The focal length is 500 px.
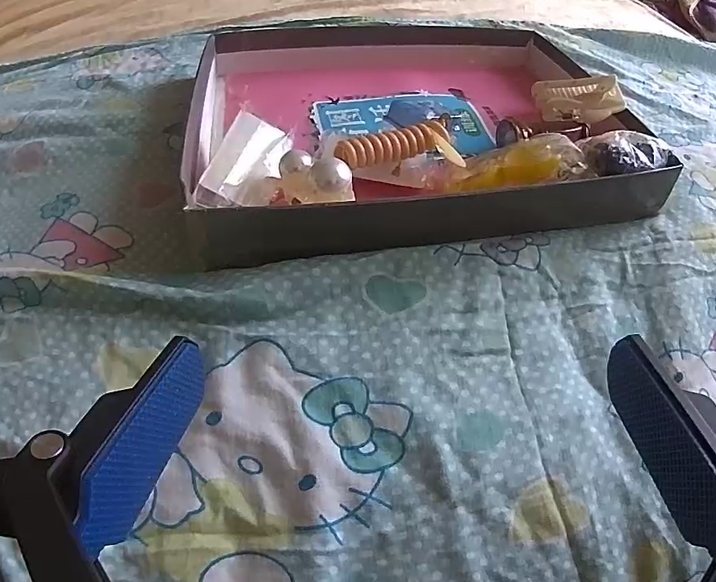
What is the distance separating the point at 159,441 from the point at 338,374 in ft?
0.41

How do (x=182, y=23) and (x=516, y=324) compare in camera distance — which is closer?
(x=516, y=324)

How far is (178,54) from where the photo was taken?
39.8cm

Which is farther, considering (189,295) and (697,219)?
(697,219)

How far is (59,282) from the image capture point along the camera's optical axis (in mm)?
211

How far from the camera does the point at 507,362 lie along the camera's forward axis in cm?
22.5

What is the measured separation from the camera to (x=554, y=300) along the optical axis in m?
0.25

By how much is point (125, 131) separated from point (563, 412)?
0.32 meters

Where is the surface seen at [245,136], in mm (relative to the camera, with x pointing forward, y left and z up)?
(272, 66, 87)

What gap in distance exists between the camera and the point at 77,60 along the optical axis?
392 mm

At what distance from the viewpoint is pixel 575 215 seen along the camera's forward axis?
0.885 ft

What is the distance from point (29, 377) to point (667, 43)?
0.69 meters

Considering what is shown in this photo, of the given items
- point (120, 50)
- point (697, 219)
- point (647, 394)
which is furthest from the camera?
point (120, 50)

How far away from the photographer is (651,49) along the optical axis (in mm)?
474

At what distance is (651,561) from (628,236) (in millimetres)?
197

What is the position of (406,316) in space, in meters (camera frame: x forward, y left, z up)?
(0.232, -0.022, -0.012)

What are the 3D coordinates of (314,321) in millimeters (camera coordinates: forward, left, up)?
(228, 20, -14)

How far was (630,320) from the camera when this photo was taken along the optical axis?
0.24 metres

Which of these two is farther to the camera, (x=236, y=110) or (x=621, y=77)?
(x=621, y=77)

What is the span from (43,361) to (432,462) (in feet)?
0.59

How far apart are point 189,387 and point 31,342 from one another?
0.15 meters

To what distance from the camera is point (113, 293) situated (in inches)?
8.53

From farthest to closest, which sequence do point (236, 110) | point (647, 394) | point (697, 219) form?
point (236, 110) → point (697, 219) → point (647, 394)
